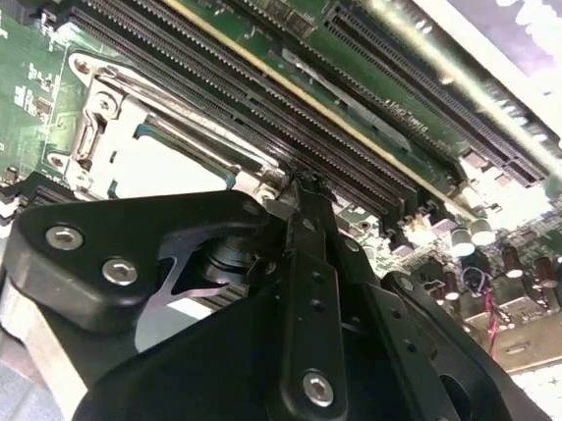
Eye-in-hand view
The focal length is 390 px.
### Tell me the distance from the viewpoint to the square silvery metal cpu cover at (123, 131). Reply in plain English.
147 mm from the camera.

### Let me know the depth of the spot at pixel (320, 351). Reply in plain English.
69 mm, roughly.

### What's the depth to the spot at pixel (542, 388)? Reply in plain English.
That's 157 mm.

